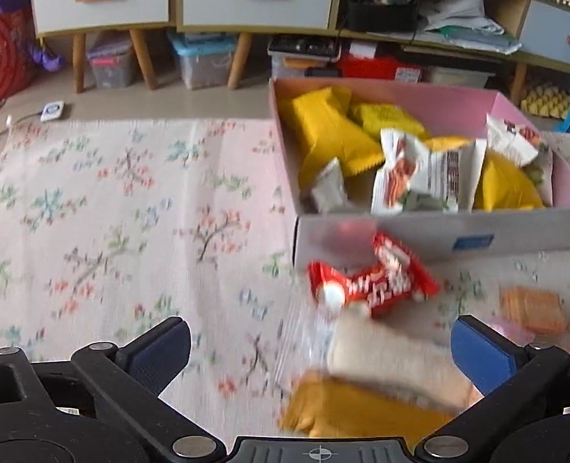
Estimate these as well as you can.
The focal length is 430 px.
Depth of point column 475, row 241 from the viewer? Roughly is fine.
276 mm.
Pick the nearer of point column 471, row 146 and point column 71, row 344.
Point column 71, row 344.
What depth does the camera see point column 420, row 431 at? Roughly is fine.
195 mm.
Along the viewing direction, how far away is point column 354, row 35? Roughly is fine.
990 mm.
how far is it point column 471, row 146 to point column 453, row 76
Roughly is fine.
967 mm.
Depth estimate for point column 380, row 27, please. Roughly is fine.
975 mm.
